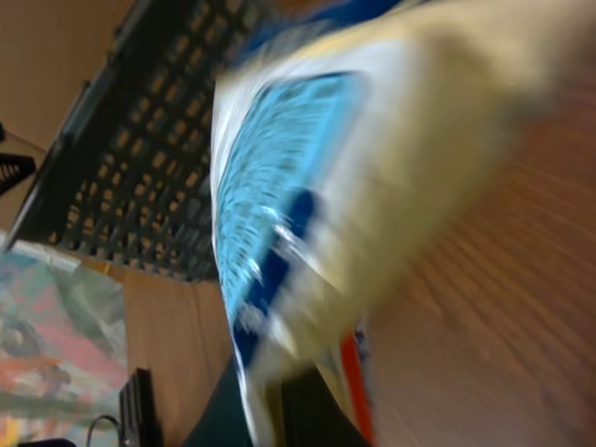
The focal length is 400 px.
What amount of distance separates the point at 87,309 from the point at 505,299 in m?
0.952

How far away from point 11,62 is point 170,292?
0.512 m

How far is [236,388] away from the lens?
0.224 ft

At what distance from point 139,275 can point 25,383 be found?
0.470 m

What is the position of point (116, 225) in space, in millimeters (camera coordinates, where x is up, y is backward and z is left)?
(-2, -443, 209)

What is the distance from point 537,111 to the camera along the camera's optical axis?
348mm

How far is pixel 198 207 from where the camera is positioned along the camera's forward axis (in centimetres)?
48.0

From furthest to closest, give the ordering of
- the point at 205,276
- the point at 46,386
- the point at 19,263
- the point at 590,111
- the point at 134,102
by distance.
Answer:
the point at 46,386 > the point at 19,263 > the point at 205,276 > the point at 134,102 > the point at 590,111

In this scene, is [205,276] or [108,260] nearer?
[108,260]

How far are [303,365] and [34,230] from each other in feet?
1.434

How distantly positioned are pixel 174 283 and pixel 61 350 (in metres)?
0.510

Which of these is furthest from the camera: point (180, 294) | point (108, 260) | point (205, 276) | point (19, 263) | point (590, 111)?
point (19, 263)

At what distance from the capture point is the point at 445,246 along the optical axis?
35.5 centimetres

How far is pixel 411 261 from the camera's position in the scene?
37.1 cm

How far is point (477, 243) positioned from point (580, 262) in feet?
0.229

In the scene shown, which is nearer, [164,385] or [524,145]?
[524,145]

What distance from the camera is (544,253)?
0.296m

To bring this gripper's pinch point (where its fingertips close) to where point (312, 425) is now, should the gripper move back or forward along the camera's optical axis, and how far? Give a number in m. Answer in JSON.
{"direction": "back", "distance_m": 0.036}

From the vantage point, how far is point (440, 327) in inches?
12.83

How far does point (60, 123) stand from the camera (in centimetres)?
75.5

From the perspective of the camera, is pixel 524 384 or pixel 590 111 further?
pixel 590 111

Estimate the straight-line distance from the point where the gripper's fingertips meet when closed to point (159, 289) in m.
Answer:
0.707

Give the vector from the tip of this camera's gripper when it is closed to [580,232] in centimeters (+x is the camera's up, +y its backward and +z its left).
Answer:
(2.8, -19.2, -19.7)

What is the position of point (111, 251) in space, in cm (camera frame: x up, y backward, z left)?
(-3.3, -45.9, 22.2)

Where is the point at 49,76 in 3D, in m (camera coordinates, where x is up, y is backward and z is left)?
(0.279, -0.715, 0.472)

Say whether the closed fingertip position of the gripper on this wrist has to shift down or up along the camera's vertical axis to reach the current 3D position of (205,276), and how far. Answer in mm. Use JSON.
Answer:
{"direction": "down", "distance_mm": 39}

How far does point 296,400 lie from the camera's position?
6.5cm
